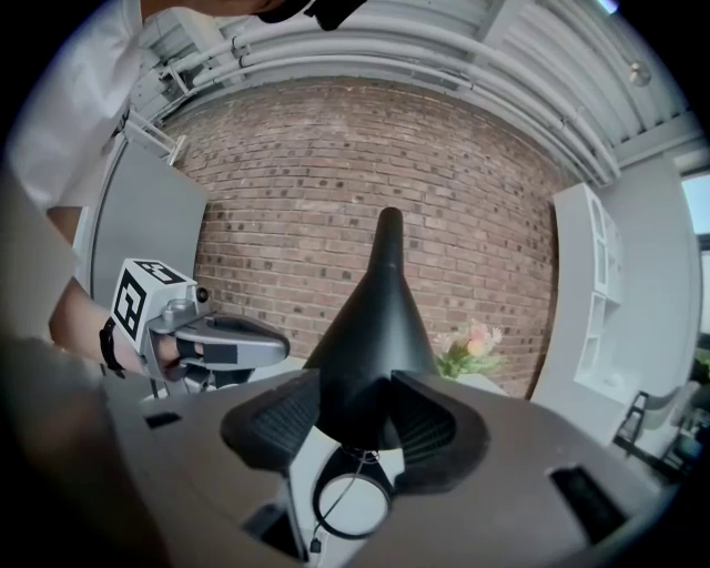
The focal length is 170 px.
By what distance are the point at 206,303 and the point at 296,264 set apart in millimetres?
576

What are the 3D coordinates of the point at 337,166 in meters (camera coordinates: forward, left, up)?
(0.706, 0.091, 0.566)

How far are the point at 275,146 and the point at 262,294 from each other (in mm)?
788

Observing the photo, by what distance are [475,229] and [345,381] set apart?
0.932 m

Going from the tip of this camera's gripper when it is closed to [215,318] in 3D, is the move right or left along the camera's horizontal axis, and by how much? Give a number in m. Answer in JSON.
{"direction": "left", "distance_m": 0.149}

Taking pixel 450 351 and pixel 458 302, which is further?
pixel 458 302

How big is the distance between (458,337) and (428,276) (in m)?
0.390

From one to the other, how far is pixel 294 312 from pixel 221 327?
585 mm

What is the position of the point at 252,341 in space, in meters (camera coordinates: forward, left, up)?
(0.129, 0.091, -0.050)

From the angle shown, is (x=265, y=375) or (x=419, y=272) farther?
(x=419, y=272)

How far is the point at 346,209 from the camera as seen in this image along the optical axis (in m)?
0.711

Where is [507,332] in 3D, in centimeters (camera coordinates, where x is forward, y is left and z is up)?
(73.1, -84.2, -26.6)

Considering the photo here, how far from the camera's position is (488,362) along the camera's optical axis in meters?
0.319

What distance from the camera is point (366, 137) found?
0.704 metres

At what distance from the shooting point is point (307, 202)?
0.708 m

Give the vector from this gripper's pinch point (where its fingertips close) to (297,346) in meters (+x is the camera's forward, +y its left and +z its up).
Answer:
(0.613, 0.262, -0.231)

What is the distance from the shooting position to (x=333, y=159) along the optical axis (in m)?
0.705

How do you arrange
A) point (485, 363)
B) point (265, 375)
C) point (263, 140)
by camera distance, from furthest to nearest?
point (263, 140) > point (265, 375) > point (485, 363)

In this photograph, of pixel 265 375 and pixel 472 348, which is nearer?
pixel 472 348

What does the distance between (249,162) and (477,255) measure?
1.297 meters

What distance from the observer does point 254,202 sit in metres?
0.706

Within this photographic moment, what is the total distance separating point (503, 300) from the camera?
0.727 meters

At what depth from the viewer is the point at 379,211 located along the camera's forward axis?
0.713 metres

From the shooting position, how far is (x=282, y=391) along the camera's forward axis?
0.071 metres

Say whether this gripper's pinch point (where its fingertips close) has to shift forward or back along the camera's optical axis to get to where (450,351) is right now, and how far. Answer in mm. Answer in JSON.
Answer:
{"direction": "forward", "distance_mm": 269}

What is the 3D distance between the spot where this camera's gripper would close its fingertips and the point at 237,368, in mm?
103

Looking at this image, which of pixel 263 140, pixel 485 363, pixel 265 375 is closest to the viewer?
pixel 485 363
